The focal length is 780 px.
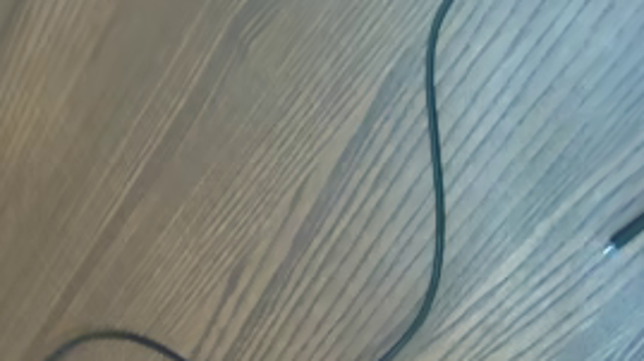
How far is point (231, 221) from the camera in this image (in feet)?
1.651

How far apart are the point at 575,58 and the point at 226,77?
0.210 m

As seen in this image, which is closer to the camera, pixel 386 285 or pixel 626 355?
pixel 626 355

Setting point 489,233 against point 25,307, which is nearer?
point 489,233

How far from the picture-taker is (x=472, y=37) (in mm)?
435

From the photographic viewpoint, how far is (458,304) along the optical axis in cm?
44.8

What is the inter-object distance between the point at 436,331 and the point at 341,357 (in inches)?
2.52

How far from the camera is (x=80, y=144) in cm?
54.8

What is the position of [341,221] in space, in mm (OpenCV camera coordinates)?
(11, 25, 473)

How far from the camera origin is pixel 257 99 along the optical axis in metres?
0.489

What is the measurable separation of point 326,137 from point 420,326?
125 mm

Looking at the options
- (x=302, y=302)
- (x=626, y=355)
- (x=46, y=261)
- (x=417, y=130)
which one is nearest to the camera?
(x=626, y=355)

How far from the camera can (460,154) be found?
1.449 feet

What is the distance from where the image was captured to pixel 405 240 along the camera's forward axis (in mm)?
458

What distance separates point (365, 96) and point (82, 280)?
0.253 meters

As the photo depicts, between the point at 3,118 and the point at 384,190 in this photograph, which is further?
the point at 3,118

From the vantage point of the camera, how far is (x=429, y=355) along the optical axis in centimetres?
45.6

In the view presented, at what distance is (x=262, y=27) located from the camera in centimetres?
48.4

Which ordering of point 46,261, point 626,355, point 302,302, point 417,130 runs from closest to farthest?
point 626,355
point 417,130
point 302,302
point 46,261

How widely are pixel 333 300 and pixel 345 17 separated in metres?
0.170

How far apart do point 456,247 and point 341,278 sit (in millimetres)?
74

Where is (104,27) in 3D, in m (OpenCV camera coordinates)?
(-0.151, -0.106, 0.532)

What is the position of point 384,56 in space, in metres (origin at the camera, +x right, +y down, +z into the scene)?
(0.035, -0.072, 0.455)
